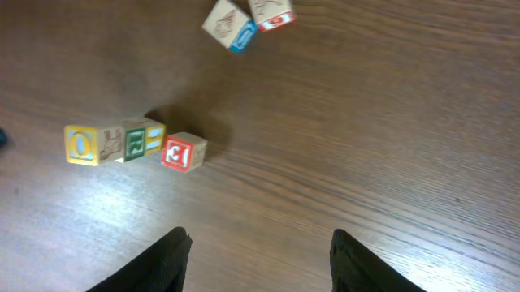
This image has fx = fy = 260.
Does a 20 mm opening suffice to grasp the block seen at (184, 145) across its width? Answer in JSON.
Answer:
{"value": false}
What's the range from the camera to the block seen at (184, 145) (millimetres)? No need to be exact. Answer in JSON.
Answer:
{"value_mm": 250}
